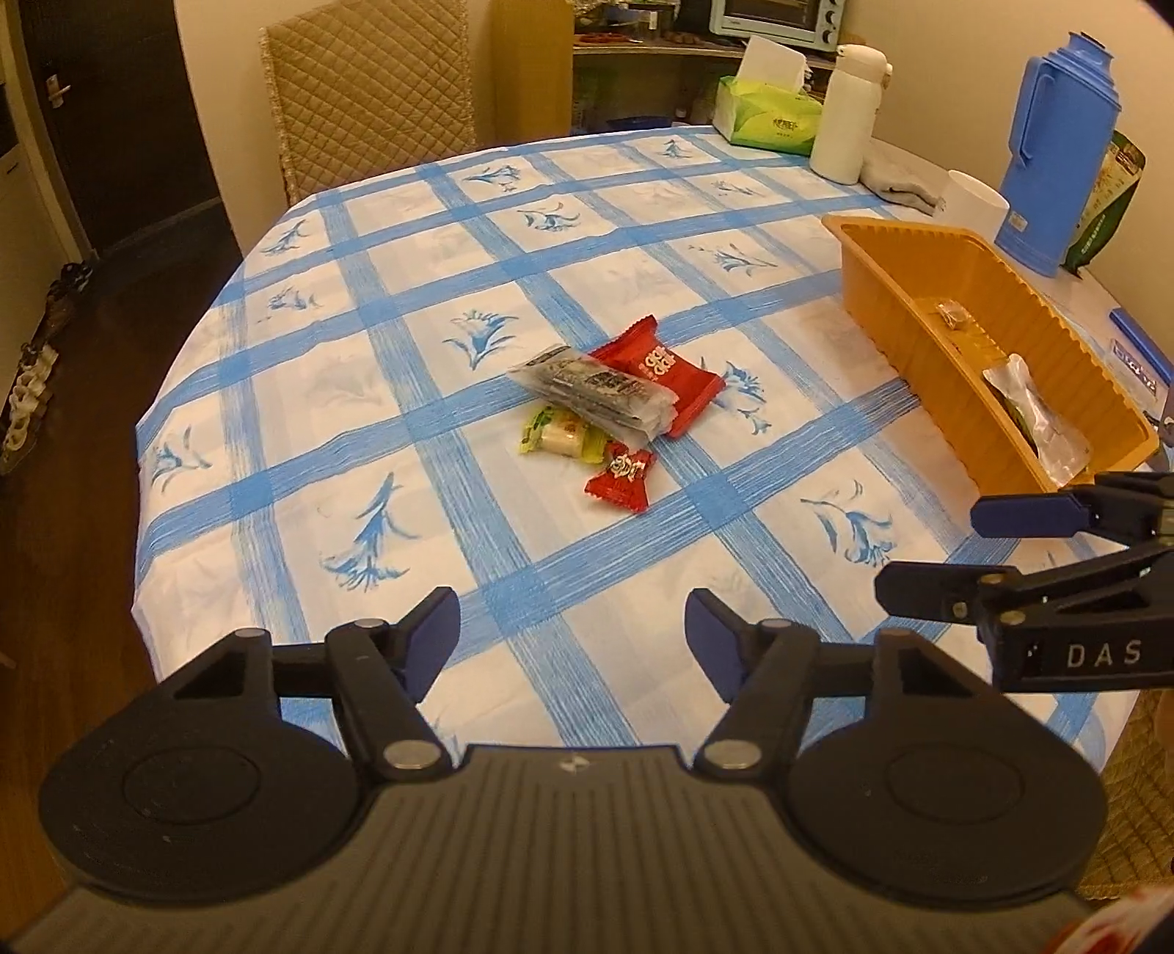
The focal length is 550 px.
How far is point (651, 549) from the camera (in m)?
0.26
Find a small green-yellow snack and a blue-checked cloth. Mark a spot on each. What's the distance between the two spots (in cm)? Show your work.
Small green-yellow snack: pixel (556, 432), depth ≈ 28.6 cm
Blue-checked cloth: pixel (332, 465), depth ≈ 28.4 cm
Gap across the image ≈ 12.6 cm
Depth gap = 28.6 − 28.4 = 0.2 cm
Total distance = √(gap across the image² + depth gap²) = √(12.6² + 0.2²) = 12.6 cm
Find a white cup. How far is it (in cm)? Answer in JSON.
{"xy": [968, 203], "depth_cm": 42.7}
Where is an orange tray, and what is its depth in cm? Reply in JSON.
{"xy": [899, 266], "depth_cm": 38.3}
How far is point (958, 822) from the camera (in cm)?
3.9
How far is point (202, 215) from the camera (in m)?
2.07
